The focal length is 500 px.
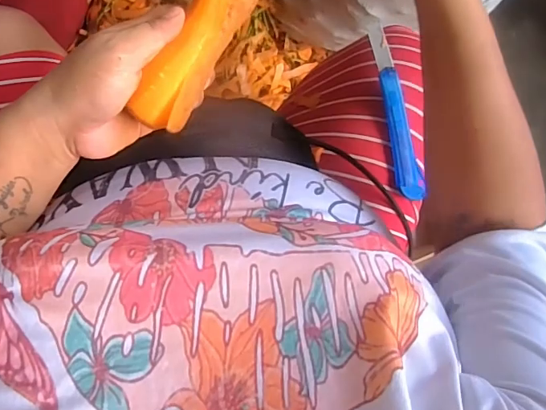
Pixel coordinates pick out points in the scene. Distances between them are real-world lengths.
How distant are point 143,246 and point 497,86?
0.858 ft

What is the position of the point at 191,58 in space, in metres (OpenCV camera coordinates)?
(-0.050, -0.092, 0.299)

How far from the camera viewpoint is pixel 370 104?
0.513 m

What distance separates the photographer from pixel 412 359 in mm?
247

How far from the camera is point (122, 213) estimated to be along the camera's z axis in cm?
32.3

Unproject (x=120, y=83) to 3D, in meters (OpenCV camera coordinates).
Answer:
(-0.090, -0.072, 0.277)

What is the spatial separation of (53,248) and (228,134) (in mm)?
186

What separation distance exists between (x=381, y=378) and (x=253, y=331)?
0.070 meters

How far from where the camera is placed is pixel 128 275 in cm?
25.0

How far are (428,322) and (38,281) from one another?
8.50 inches

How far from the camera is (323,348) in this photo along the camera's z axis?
0.798 ft

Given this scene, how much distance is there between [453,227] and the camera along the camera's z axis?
0.374m

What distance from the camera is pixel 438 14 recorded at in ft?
1.025

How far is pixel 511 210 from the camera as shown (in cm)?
33.8

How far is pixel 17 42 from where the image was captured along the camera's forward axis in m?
0.407

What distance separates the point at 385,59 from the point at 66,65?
13.07 inches

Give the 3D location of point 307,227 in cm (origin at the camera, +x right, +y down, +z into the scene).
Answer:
(2.1, 1.3, 29.0)

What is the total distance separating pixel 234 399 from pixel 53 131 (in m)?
0.191
